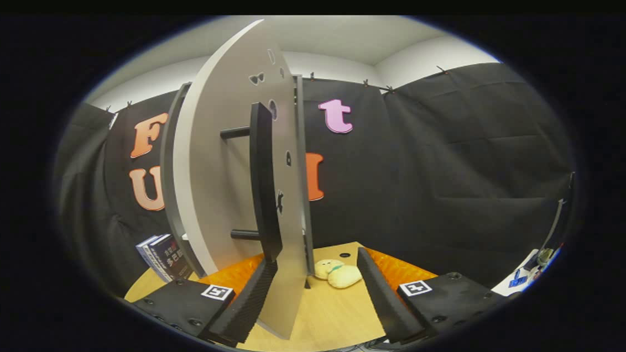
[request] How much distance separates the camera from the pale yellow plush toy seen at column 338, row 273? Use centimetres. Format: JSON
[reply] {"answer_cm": 59.9}
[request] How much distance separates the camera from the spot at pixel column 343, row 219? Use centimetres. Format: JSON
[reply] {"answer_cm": 104.8}
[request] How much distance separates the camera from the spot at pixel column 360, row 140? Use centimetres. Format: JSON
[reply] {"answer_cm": 106.5}
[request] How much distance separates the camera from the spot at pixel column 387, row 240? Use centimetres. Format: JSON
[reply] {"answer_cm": 108.6}
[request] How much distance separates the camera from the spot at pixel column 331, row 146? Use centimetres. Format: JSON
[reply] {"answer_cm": 103.8}
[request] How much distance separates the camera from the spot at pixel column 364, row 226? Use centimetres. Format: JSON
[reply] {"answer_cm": 106.5}
